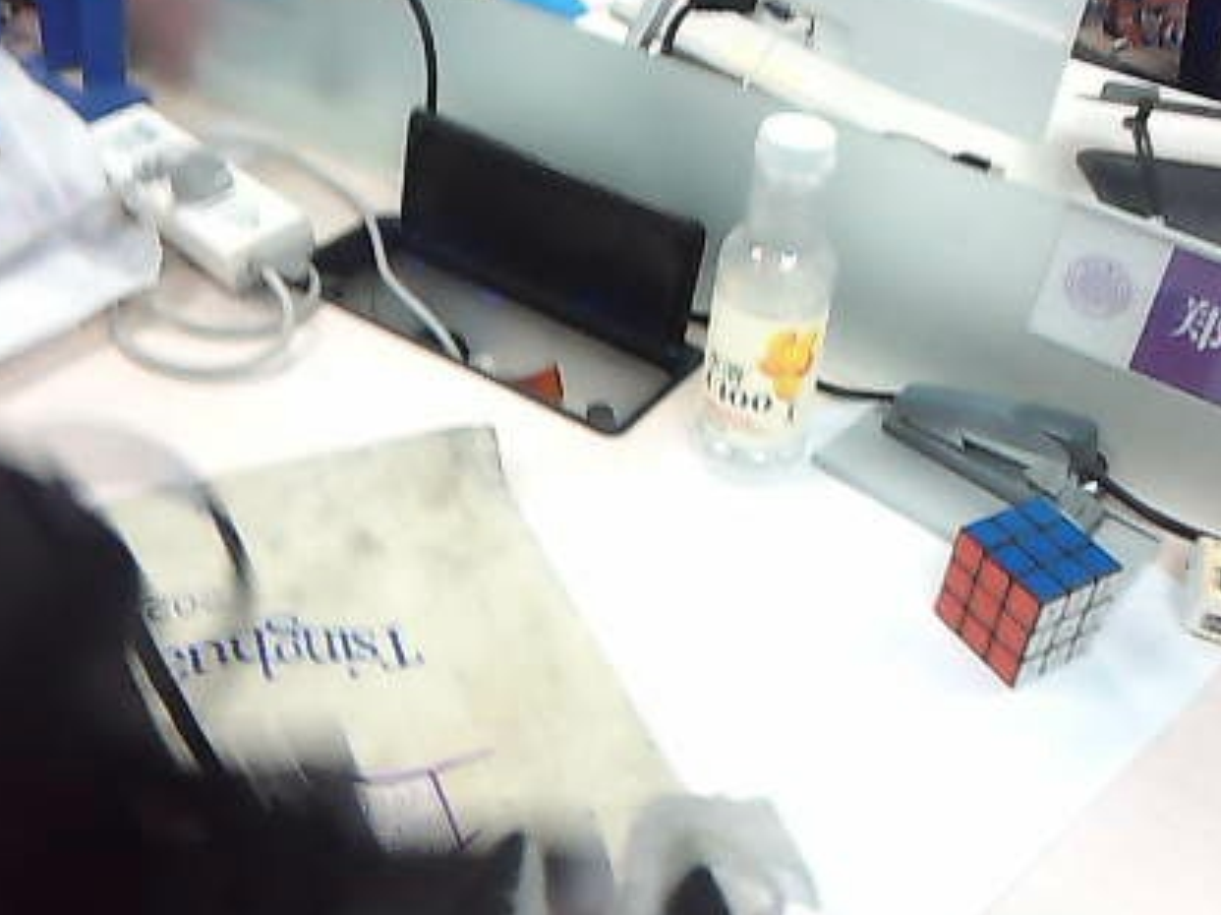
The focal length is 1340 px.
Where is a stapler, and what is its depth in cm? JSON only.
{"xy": [1018, 450], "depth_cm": 76.7}
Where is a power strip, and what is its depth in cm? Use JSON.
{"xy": [225, 222], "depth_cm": 82.9}
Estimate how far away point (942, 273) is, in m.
0.787
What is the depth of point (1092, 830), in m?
0.588
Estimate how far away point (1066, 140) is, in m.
1.066
